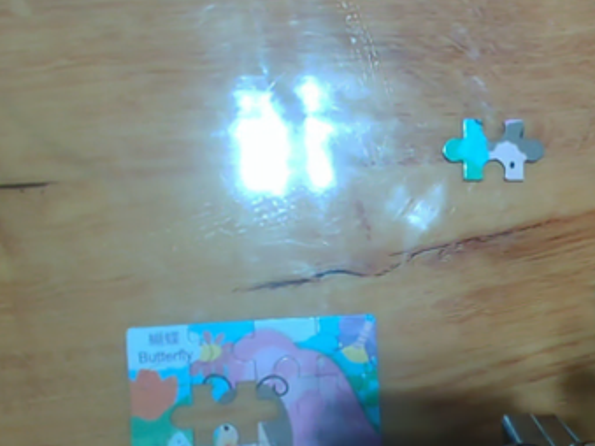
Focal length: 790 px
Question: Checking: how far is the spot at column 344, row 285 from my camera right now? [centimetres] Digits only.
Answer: 39.8

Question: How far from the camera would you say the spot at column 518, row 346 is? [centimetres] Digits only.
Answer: 39.3

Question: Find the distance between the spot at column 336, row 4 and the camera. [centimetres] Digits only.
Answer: 40.4

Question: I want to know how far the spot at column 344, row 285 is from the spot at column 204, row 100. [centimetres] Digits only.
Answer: 11.4

